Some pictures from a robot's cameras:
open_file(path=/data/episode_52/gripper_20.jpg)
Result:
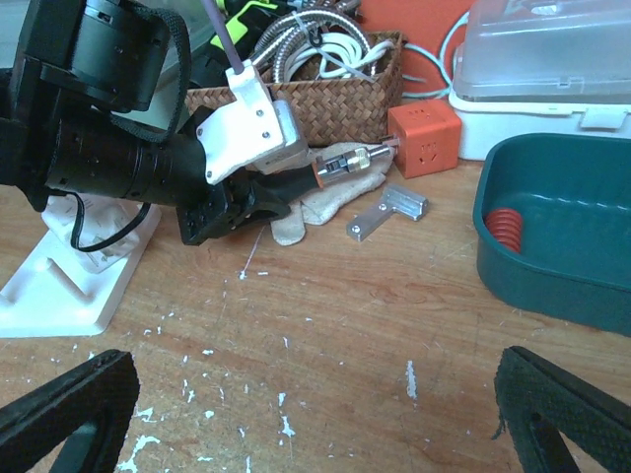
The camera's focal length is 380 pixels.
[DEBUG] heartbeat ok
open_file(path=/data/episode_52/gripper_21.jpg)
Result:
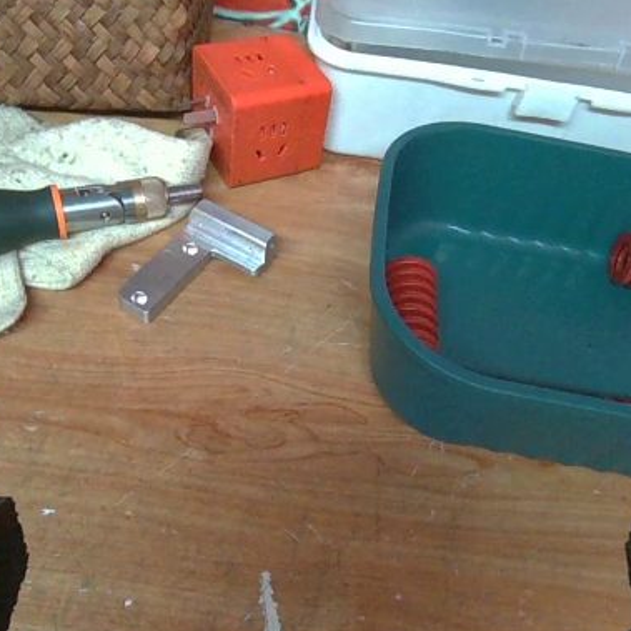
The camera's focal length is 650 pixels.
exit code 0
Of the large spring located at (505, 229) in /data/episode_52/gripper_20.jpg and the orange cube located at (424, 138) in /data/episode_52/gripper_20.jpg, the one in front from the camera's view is the large spring.
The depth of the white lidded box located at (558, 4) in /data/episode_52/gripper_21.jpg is 32.8 cm.
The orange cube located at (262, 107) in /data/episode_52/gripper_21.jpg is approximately 6.4 cm in width.
